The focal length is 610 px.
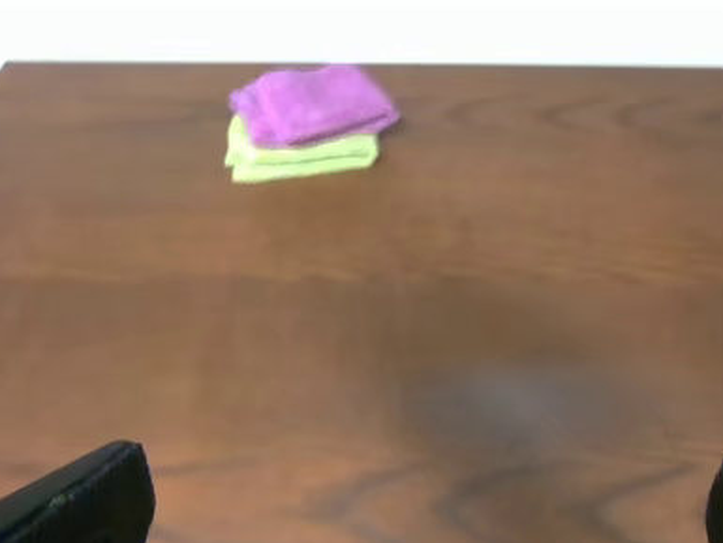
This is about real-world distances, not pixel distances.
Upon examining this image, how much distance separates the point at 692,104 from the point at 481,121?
26.5 centimetres

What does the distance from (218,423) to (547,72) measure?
22.93 inches

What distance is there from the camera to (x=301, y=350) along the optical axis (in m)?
0.569

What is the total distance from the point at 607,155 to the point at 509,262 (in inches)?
7.78

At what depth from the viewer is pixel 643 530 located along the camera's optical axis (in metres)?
0.447

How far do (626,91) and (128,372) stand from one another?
0.651m

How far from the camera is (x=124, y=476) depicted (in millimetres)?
93

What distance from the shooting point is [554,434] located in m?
0.497

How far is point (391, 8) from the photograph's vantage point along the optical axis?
79.1 cm

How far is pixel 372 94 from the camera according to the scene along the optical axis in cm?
68.0

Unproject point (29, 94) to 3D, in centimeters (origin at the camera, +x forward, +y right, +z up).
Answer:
(83.1, -42.7, 22.9)

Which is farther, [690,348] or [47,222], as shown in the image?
[47,222]

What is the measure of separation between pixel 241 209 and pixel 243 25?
1.008ft

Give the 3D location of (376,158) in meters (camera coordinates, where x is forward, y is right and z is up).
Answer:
(0.704, 0.019, 0.130)

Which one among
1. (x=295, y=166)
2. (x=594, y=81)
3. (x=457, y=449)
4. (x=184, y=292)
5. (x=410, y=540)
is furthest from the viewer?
(x=594, y=81)

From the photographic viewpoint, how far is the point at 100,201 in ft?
2.309

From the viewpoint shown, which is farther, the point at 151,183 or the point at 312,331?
the point at 151,183

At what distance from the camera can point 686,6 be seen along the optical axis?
736mm

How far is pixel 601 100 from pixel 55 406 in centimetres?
67.8

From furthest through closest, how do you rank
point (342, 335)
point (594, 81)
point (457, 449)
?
point (594, 81)
point (342, 335)
point (457, 449)

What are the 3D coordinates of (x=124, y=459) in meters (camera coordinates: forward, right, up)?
(0.093, -0.034, -0.027)

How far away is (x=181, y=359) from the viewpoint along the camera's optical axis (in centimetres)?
57.7

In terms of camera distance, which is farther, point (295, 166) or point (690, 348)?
point (295, 166)
